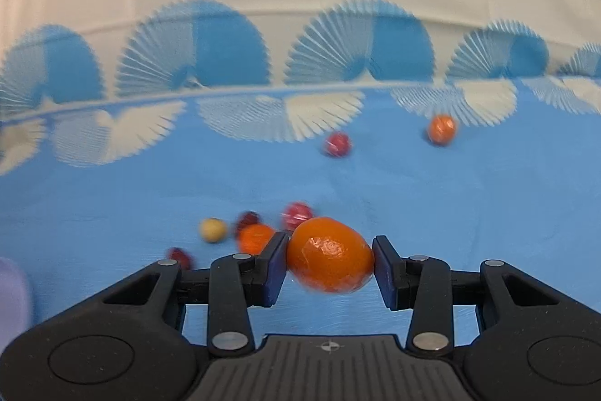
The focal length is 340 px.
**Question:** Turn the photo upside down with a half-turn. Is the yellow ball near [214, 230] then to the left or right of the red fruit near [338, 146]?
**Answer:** Right

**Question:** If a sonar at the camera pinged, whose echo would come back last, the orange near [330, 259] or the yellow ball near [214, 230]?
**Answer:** The yellow ball

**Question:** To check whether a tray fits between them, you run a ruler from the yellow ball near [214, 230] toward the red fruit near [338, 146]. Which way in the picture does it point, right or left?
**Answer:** Right

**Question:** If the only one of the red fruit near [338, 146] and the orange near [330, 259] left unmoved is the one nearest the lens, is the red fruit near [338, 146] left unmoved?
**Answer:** No

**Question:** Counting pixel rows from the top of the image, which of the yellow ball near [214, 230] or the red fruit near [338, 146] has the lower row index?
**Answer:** The red fruit

